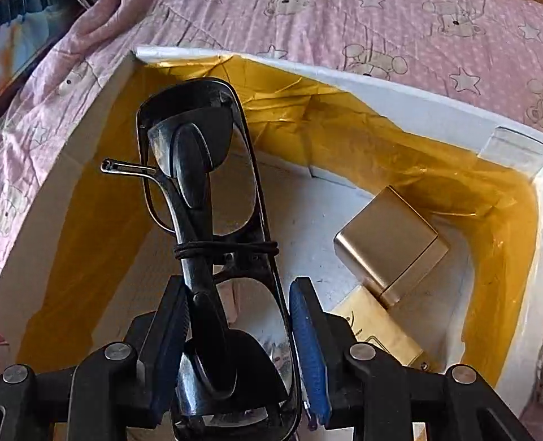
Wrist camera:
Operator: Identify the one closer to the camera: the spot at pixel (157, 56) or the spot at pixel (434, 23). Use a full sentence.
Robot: In this photo, of the spot at pixel (157, 56) and the spot at pixel (434, 23), the one closer to the camera is the spot at pixel (157, 56).
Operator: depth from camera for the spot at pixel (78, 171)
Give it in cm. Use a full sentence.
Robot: The spot at pixel (78, 171) has a depth from the camera of 16.9 cm.
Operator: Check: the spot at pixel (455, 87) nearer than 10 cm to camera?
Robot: no
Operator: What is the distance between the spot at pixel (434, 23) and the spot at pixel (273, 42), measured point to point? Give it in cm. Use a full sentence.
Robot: A string stretched from the spot at pixel (434, 23) to the spot at pixel (273, 42) would measure 16.4 cm.
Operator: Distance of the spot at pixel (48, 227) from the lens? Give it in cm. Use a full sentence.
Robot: Looking through the camera, the spot at pixel (48, 227) is about 16.1 cm away.
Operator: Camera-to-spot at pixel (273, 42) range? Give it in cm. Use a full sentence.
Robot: Along the camera's viewing axis, the spot at pixel (273, 42) is 30.0 cm out.
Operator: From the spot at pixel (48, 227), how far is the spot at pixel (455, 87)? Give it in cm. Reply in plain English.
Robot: Straight-line distance, the spot at pixel (48, 227) to the spot at pixel (455, 87): 31.5 cm.
